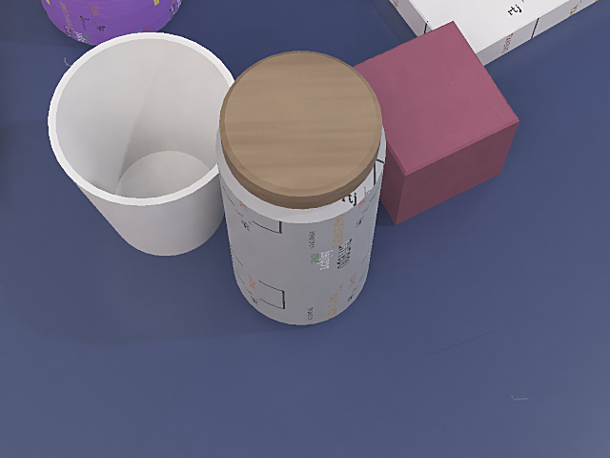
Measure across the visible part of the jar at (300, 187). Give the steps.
Real size ≈ 6.0 cm
Opposite edges: (223, 199), (382, 175)
Size in pixels = sqrt((382 - 223)^2 + (199 - 175)^2) = 161 px
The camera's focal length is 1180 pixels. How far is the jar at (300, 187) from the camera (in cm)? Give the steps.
Distance from the camera = focal length * real size / size in pixels = 1180 * 6.0 / 161 = 44.0 cm
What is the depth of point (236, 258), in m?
0.495
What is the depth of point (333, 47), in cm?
59.1
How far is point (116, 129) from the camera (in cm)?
53.4
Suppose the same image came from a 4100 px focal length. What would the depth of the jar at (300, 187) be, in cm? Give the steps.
Distance from the camera = focal length * real size / size in pixels = 4100 * 6.0 / 161 = 152.8 cm
